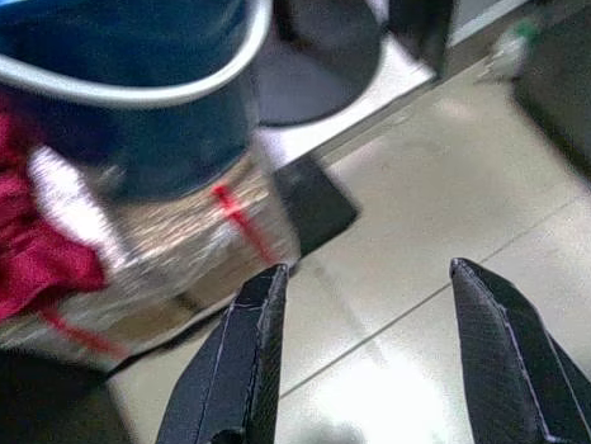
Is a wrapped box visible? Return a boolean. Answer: True
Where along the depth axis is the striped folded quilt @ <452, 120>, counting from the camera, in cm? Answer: I don't see any striped folded quilt in this image.
